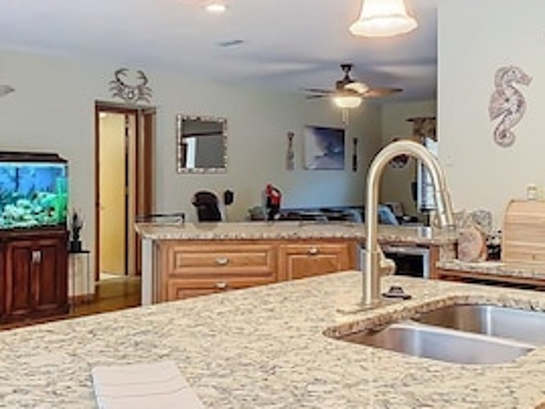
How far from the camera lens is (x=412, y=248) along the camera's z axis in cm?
401

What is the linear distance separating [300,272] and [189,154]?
410cm

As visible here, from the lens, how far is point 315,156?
9.76m

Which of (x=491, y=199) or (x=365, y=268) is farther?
(x=491, y=199)

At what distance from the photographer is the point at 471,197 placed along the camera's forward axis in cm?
450

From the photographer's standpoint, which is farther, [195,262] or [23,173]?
[23,173]

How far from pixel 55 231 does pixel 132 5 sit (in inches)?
92.6

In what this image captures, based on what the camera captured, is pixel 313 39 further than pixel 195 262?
Yes

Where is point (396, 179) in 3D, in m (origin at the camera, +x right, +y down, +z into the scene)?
(1.82, -0.38, 10.68)

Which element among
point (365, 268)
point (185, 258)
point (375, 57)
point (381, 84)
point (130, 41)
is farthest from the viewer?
point (381, 84)

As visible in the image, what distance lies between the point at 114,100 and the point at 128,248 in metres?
1.91

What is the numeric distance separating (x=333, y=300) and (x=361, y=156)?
873 cm

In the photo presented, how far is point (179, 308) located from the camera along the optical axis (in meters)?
1.88

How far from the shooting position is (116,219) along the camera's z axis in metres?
8.45

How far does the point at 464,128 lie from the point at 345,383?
140 inches

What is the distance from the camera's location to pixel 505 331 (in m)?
2.08

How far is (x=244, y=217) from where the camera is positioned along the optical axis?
8682 millimetres

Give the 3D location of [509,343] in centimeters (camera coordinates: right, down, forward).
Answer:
(54, 32, 167)

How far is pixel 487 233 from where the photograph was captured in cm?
428

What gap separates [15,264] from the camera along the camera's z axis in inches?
223

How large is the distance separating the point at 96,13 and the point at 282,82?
389 cm

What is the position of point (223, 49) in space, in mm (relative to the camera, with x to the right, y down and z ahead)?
(-449, -1391, 6246)

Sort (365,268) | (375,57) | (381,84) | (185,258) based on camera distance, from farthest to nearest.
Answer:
(381,84)
(375,57)
(185,258)
(365,268)
